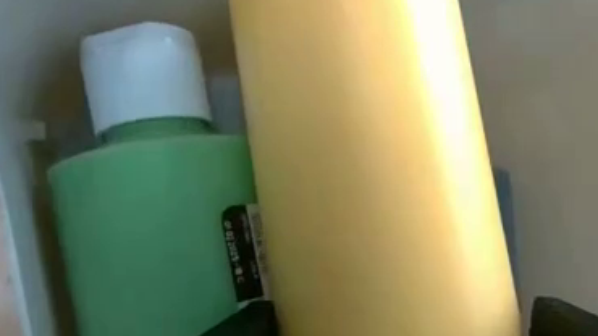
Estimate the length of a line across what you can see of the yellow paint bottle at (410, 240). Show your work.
Real size ~ 4.5 cm
Endpoints: (268, 263), (501, 226)
Size in the image = sqrt((501 - 268)**2 + (263 - 226)**2) = 236 px
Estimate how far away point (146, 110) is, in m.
0.104
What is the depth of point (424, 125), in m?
0.091
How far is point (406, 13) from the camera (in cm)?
9.2
